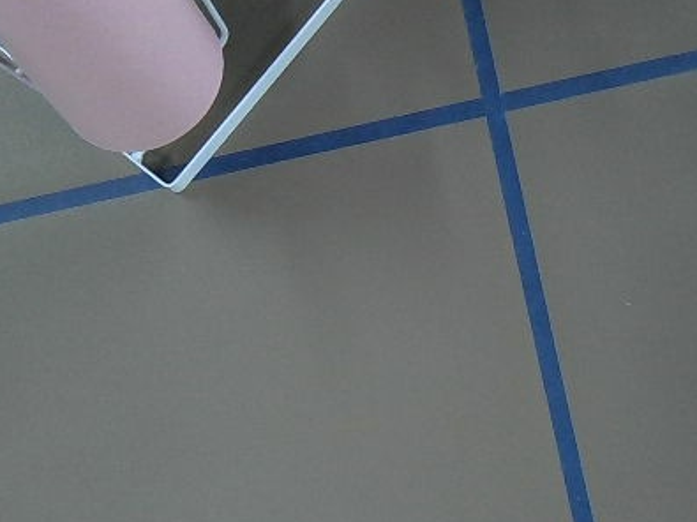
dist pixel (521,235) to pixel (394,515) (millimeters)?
roughly 166 mm

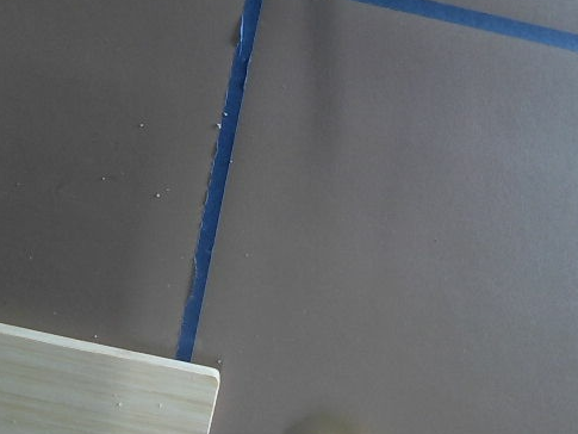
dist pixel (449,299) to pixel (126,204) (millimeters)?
roughly 215 mm

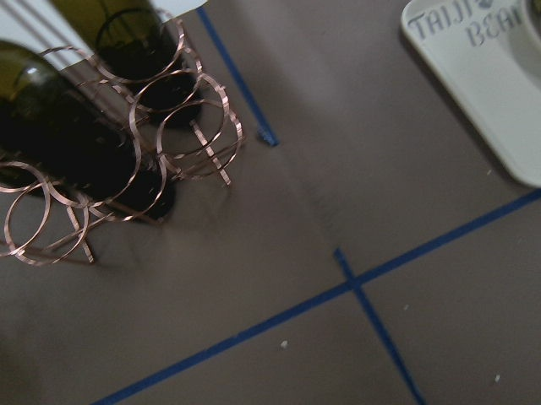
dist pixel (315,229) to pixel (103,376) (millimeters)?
roughly 276 mm

